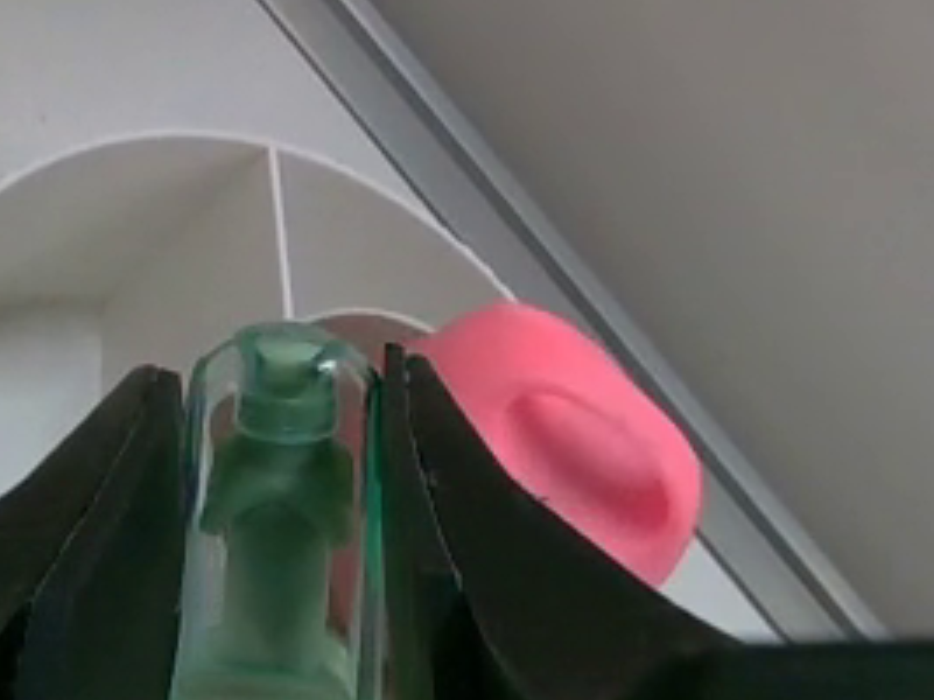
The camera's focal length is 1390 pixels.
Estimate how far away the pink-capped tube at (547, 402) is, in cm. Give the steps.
Actual span: about 4.0 cm
Edge pixels: (460, 315), (690, 545)
Apparent span = sqrt((690 - 460)^2 + (545 - 315)^2) = 325 px
Distance = focal length * actual span / apparent span = 1390 * 4.0 / 325 = 17.1 cm
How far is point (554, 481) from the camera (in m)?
0.166
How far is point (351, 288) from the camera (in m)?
0.263
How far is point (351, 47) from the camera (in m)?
0.444
